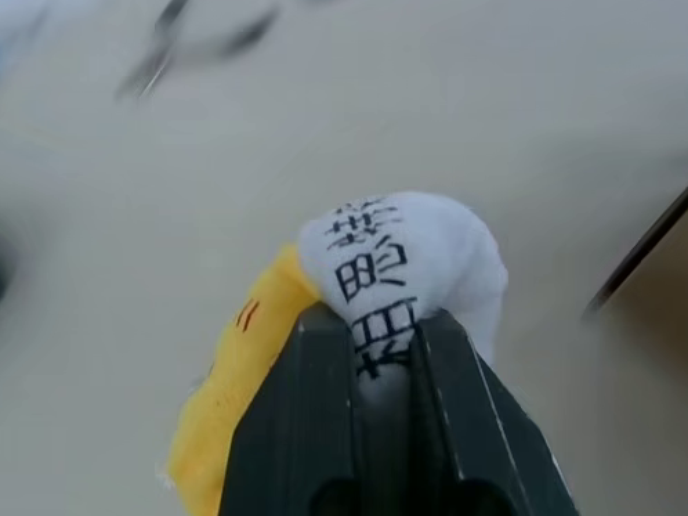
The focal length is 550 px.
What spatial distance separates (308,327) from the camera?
76 mm

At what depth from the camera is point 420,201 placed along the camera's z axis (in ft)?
0.327

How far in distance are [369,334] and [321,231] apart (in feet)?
0.079

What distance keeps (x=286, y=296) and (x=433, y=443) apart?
0.045 metres

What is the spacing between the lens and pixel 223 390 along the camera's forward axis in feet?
0.331

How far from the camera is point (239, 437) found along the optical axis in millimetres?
63

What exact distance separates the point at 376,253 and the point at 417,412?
0.029 metres

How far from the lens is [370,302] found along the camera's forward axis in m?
0.085

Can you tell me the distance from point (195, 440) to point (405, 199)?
0.060m

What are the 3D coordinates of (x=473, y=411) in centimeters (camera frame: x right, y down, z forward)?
(1.5, 1.8, 6.4)

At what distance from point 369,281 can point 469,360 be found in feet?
0.072

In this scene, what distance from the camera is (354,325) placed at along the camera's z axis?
8.3cm

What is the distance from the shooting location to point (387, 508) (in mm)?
73

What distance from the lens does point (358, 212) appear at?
0.098m

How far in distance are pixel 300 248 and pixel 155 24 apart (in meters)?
0.453

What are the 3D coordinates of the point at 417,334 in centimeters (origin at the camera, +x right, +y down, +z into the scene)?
(1.1, 1.1, 7.8)

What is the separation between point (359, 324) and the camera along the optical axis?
3.25 inches

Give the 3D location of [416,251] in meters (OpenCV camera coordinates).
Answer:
(0.012, -0.001, 0.089)
